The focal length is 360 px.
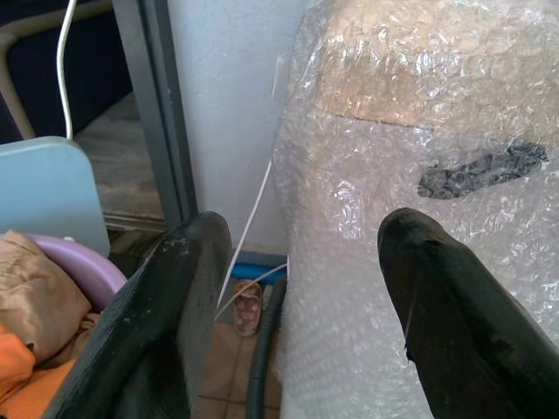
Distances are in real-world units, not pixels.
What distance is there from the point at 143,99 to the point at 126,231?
1.666 feet

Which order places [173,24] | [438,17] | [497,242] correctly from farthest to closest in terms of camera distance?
[173,24]
[497,242]
[438,17]

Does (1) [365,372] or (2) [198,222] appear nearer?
(2) [198,222]

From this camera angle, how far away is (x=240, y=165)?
888mm

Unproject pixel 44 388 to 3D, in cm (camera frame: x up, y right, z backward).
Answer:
(-12.9, -17.1, -25.1)

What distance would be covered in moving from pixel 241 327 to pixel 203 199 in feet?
1.154

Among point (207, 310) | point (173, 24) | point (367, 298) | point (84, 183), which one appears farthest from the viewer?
point (173, 24)

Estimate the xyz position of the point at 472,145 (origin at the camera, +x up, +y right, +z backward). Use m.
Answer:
(0.030, 0.088, -0.165)

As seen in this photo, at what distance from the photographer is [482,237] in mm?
183

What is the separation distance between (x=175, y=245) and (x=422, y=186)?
0.141 m

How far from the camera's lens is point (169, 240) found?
78 millimetres

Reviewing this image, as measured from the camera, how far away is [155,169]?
2.852ft

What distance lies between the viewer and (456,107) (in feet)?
0.526

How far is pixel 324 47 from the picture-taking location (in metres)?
0.170

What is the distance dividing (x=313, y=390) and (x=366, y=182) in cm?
22.0

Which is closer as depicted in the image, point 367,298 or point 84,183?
point 367,298

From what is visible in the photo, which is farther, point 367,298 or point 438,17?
point 367,298

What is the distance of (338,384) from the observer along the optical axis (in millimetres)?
287

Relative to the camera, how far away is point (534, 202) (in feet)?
0.557

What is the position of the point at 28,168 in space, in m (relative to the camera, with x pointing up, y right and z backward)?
(0.047, -0.294, -0.403)

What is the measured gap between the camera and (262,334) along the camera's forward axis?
90.7 cm

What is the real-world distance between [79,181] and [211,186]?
492 millimetres

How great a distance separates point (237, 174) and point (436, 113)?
76.3 cm
